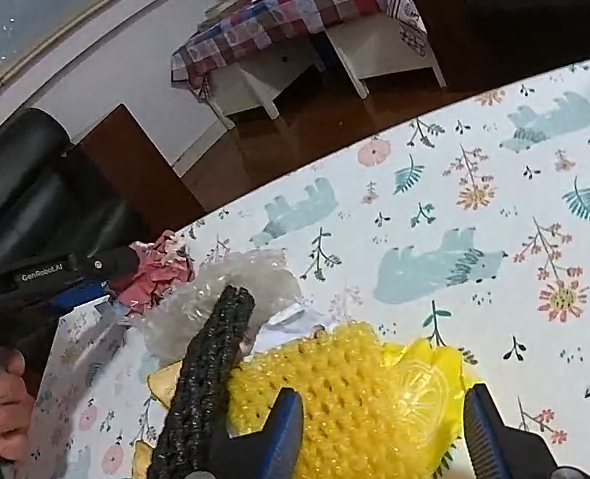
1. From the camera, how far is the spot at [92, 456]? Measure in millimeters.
250 mm.
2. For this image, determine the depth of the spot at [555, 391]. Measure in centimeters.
12.9 cm.
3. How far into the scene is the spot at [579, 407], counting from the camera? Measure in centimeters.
11.9 cm.
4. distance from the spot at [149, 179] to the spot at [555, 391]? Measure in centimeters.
128.5 cm.
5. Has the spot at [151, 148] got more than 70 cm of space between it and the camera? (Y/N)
Y.
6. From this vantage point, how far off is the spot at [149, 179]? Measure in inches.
50.2 in.
